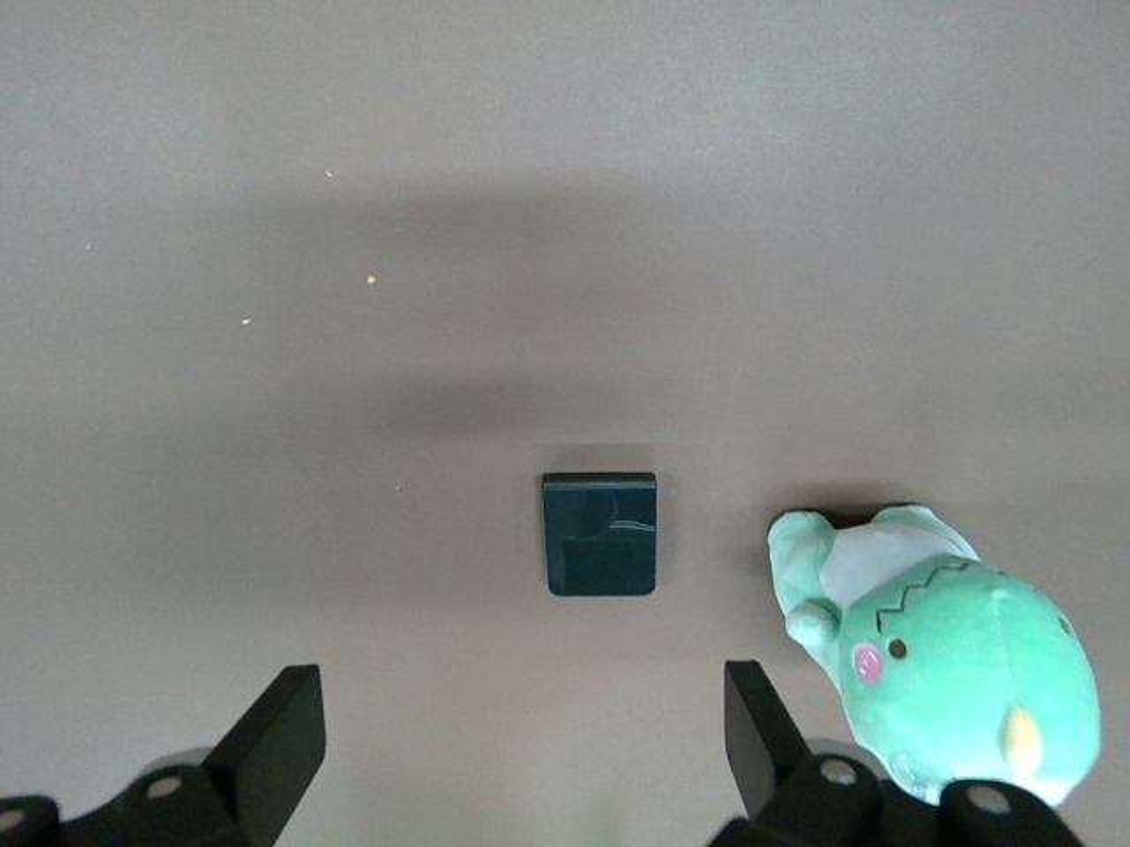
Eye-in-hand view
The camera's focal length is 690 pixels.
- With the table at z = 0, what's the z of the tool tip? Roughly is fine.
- 26 cm
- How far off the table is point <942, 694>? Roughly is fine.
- 17 cm
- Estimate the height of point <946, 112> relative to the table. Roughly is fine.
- 0 cm
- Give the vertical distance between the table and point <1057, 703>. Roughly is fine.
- 17 cm
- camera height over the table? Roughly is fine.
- 39 cm
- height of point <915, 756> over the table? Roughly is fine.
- 17 cm
